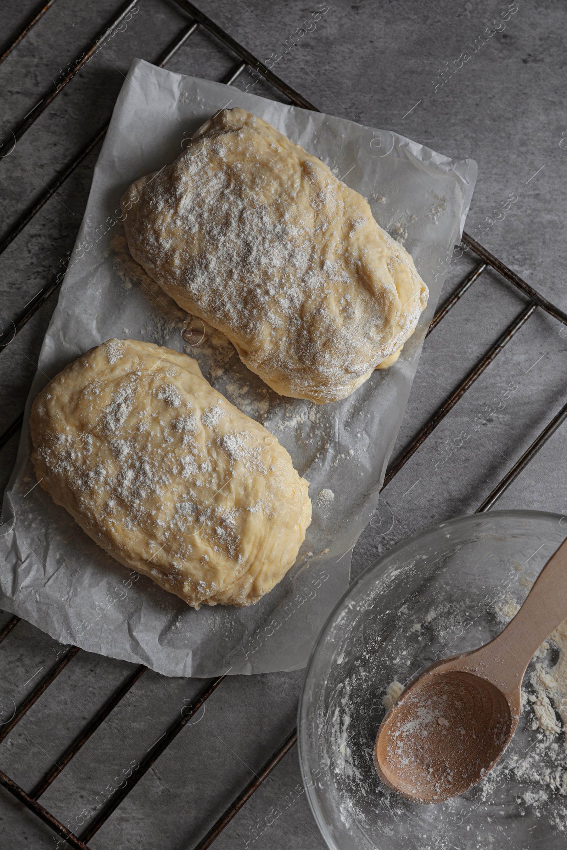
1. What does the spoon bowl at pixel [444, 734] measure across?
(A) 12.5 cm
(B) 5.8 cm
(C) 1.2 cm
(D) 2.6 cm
(B) 5.8 cm
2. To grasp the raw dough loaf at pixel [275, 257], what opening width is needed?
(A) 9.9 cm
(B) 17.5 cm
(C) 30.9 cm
(A) 9.9 cm
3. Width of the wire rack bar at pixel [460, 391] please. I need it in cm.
0.5 cm
